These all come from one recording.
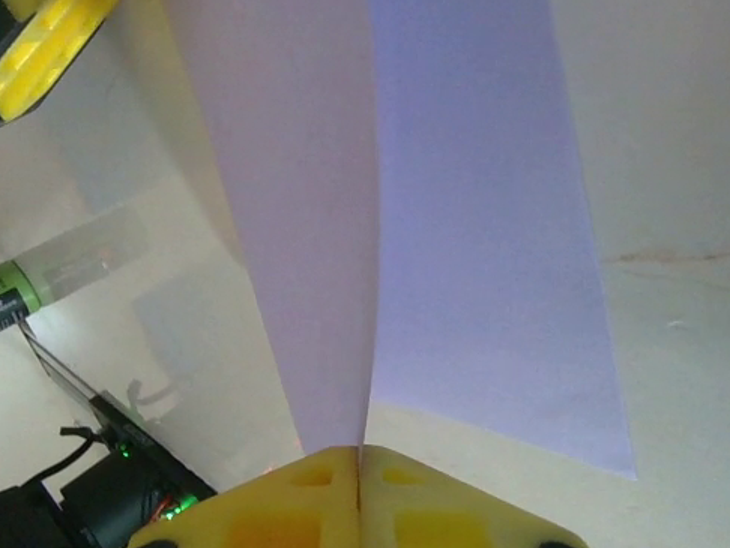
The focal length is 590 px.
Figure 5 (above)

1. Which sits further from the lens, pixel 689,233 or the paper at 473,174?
The paper at 473,174
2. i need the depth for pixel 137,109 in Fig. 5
Approximately 7.2 inches
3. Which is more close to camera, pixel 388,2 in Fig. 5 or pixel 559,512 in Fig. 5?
Pixel 388,2 in Fig. 5
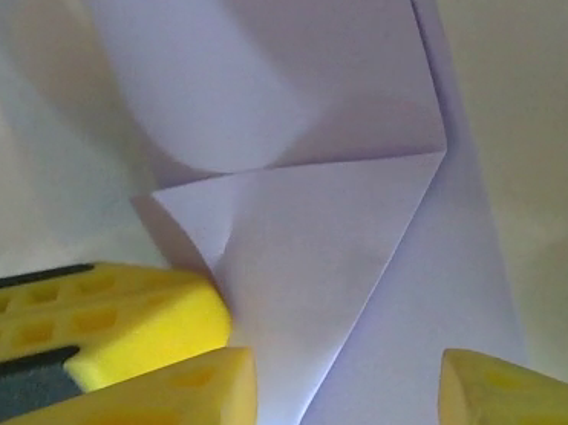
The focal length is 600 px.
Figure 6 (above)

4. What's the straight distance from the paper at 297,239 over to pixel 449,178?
Approximately 1.9 inches
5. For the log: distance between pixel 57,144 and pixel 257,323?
Approximately 4.2 inches
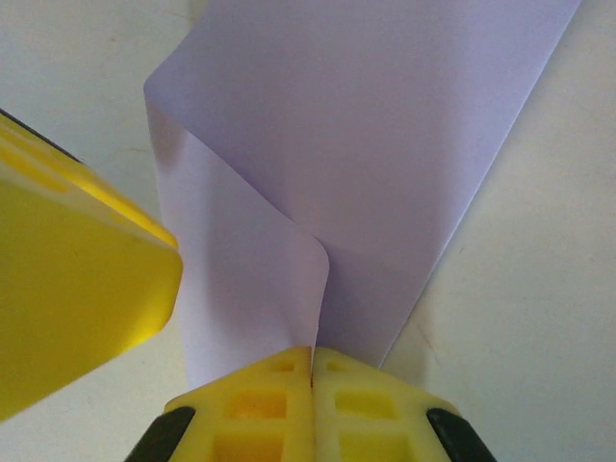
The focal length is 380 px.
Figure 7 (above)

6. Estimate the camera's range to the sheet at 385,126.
Approximately 3.7 inches
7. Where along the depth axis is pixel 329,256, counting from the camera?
Approximately 3.9 inches
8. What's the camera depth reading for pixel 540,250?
Approximately 3.1 inches
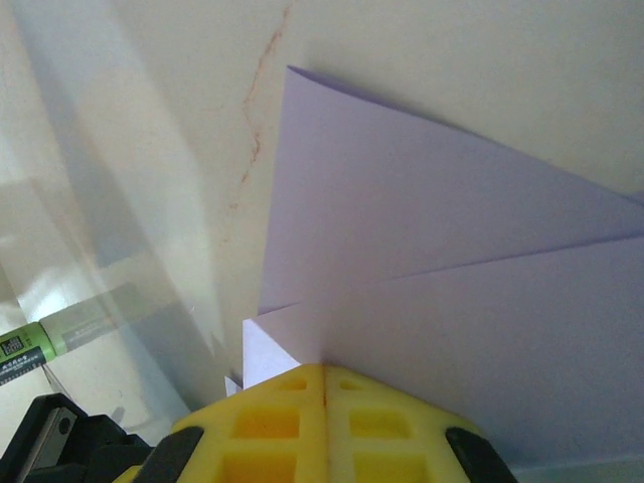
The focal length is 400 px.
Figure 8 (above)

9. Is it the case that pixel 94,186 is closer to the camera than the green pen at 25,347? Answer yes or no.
Yes
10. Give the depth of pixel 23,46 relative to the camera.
Approximately 6.2 inches
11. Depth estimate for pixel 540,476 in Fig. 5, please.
Approximately 5.2 inches
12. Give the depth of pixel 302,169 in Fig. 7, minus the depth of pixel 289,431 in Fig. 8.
1.2 inches
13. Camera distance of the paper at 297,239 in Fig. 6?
Approximately 5.3 inches
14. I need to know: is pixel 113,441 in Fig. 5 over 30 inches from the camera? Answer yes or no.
No
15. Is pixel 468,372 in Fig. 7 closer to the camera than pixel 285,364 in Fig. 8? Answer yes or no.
Yes
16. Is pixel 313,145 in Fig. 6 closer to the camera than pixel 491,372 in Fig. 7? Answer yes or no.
No
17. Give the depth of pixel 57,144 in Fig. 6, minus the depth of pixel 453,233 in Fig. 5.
4.2 inches
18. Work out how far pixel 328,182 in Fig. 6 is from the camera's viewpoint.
Approximately 4.6 inches
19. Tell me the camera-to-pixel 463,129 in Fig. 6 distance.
Approximately 3.5 inches
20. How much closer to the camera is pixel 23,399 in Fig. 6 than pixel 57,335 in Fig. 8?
10.5 inches
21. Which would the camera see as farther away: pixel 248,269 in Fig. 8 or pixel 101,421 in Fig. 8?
Pixel 101,421 in Fig. 8
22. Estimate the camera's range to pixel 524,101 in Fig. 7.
Approximately 3.2 inches
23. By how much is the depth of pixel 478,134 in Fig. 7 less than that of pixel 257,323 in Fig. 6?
3.1 inches
